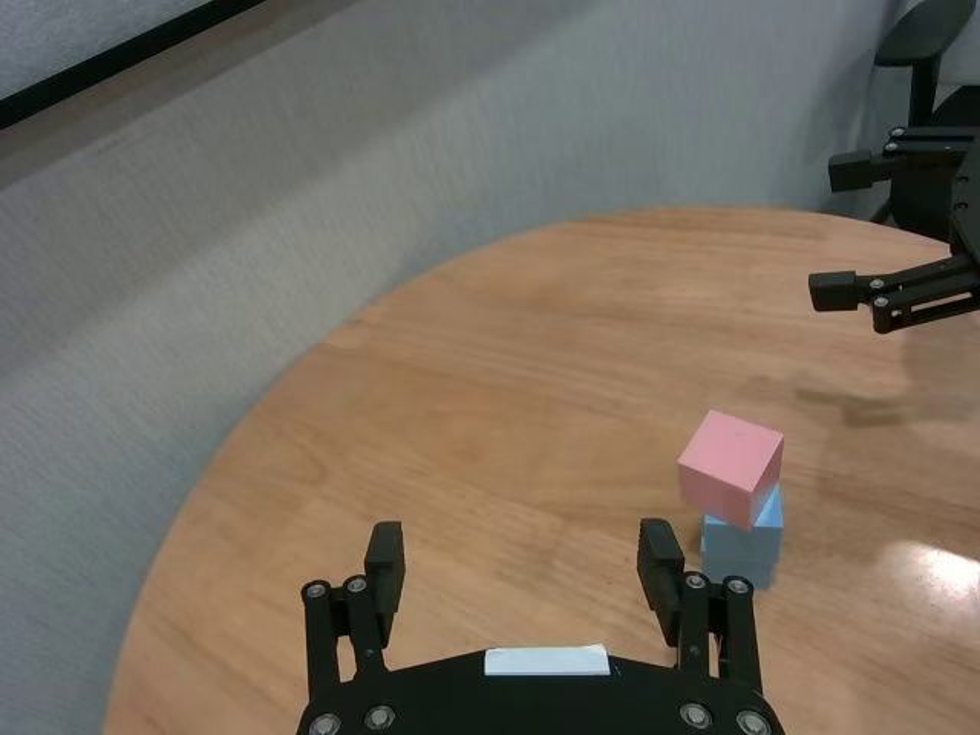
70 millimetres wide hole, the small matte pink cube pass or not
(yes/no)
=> yes
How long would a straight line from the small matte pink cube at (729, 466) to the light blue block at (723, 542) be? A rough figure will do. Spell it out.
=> forty-six millimetres
